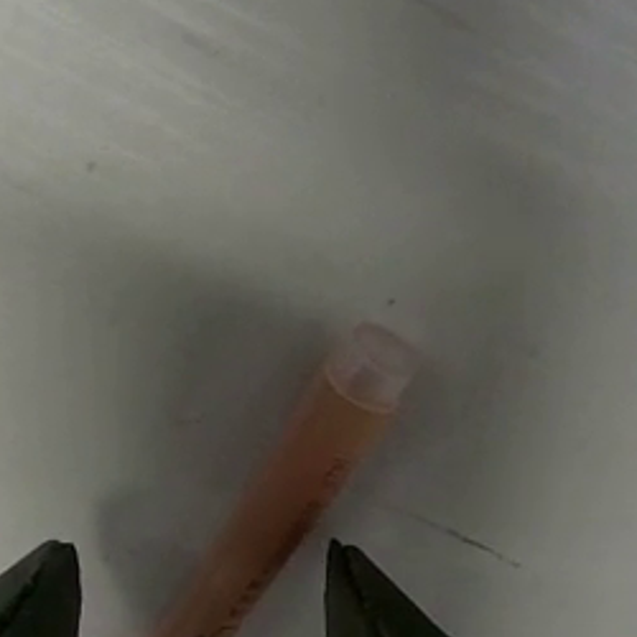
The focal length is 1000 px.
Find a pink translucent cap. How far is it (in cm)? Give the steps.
Location: (375, 363)
Endpoints: (339, 347), (407, 386)
Span in pixels = sqrt((407 - 339)^2 + (386 - 347)^2) = 78 px
Physical span: about 1.1 cm
Depth = focal length * physical span / span in pixels = 1000 * 1.1 / 78 = 14.1 cm
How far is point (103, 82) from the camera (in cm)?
11.7
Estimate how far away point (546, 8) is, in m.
0.103
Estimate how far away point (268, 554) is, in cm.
15.2
